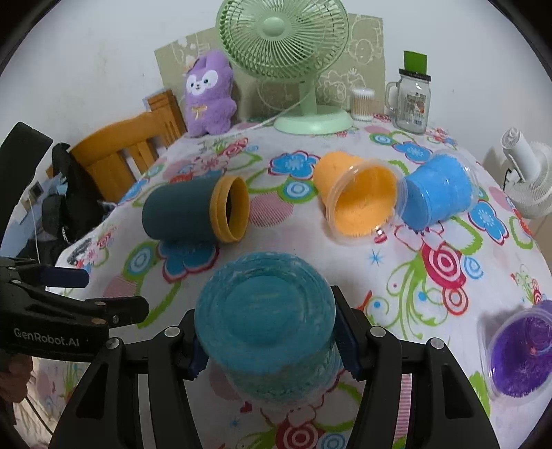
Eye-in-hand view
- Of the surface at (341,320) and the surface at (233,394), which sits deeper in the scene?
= surface at (233,394)
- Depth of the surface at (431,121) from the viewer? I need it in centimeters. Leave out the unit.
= 41.5
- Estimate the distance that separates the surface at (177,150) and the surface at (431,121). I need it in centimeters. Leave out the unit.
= 68.8
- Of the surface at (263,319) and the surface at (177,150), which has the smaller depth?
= surface at (263,319)
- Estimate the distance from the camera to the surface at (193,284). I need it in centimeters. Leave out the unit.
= 18.2
